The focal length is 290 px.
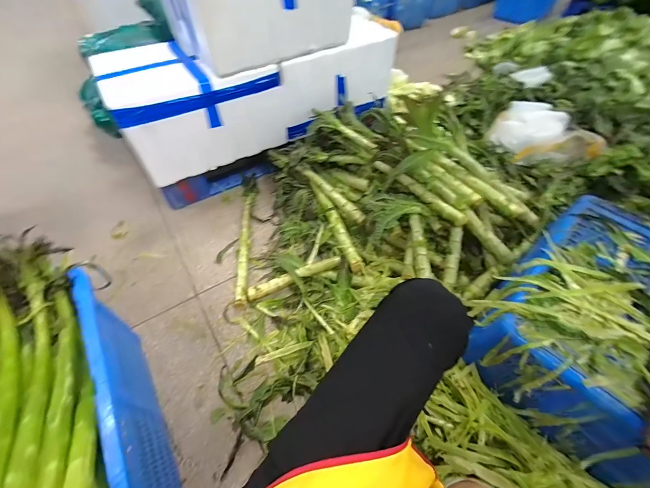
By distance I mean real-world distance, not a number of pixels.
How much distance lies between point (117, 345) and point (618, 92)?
2213 mm

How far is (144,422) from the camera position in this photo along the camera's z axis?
0.629 m

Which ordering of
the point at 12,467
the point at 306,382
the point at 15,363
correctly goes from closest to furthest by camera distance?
the point at 12,467
the point at 15,363
the point at 306,382

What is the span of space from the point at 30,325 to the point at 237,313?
50.8 centimetres

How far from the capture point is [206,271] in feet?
3.509

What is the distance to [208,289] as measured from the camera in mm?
1030

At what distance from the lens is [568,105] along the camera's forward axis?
133.9 centimetres

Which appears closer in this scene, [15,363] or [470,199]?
[15,363]

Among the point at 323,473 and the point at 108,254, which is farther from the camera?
the point at 108,254

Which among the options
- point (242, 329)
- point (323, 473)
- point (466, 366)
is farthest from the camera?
point (242, 329)

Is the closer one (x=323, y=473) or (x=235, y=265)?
(x=323, y=473)

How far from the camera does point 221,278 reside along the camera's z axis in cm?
106.1

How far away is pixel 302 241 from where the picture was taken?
117.2 centimetres

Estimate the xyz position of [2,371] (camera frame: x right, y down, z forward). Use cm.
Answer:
(-60.9, 24.1, 54.9)

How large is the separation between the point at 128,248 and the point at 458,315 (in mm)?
1285

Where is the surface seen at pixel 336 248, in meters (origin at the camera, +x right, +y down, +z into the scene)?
(0.041, 0.016, 1.076)

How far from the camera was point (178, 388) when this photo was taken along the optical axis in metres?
0.863

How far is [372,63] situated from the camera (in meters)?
1.312

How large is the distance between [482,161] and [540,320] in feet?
1.980

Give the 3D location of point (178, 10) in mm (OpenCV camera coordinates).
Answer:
(-498, -792, 988)

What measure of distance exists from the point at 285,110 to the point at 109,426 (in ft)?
4.449

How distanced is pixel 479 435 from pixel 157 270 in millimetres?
1160

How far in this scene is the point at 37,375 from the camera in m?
0.566
